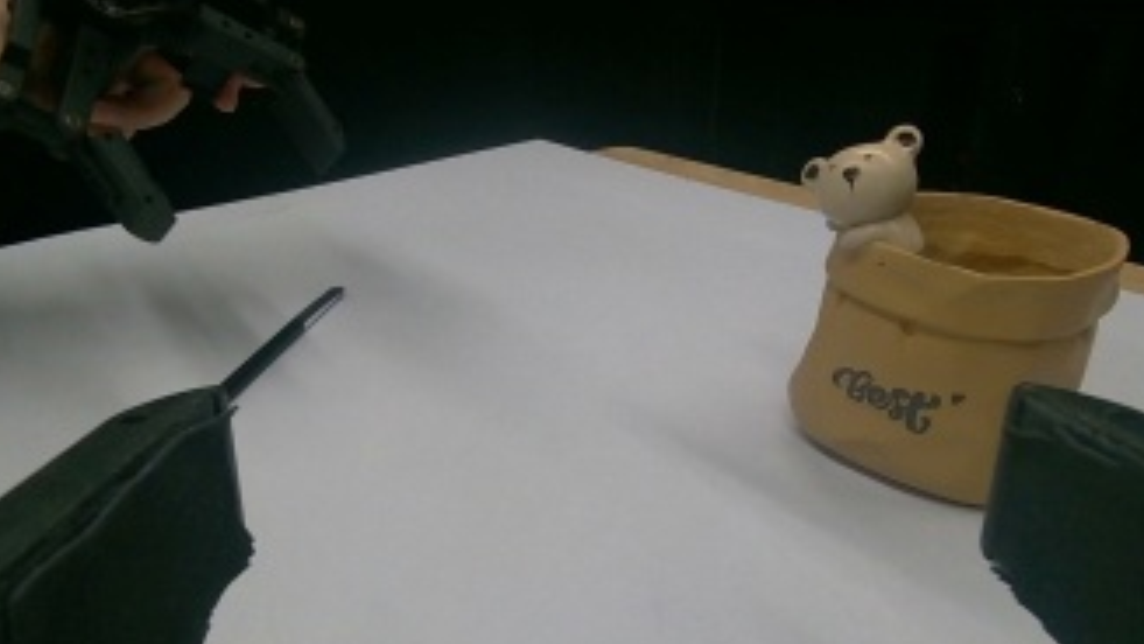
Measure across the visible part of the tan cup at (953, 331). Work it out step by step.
Actual size ≈ 9.8 cm
Opposite edges: (903, 484), (997, 202)
Size in pixels = √((997 - 903)² + (484 - 202)²) = 297 px
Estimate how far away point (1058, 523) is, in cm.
7.9
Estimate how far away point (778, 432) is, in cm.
27.7
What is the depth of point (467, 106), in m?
1.319
